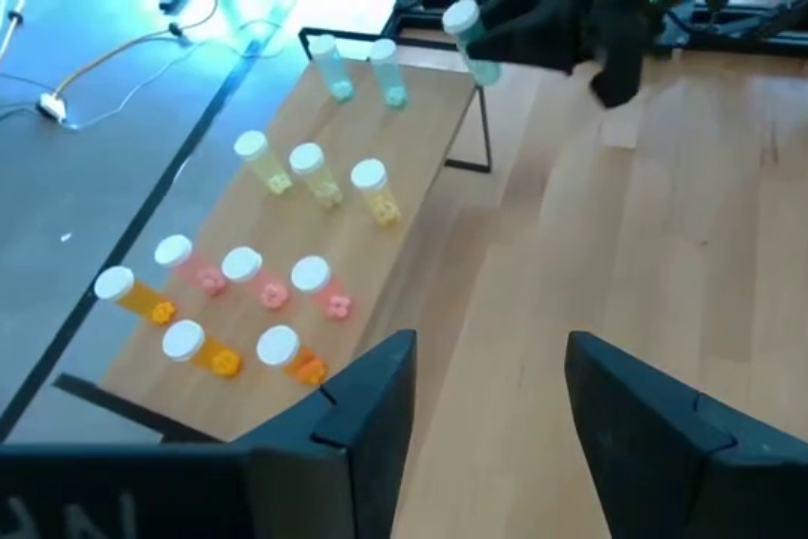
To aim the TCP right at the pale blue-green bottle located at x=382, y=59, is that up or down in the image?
Up.
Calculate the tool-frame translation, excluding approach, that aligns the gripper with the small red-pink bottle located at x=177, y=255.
Left by 21.6 cm / down by 5.5 cm.
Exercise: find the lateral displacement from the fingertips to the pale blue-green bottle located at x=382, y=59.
Left by 7.2 cm.
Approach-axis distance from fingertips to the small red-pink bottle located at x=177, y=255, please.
Around 25.1 cm.
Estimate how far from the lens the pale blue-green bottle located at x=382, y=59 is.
Around 44.4 cm.
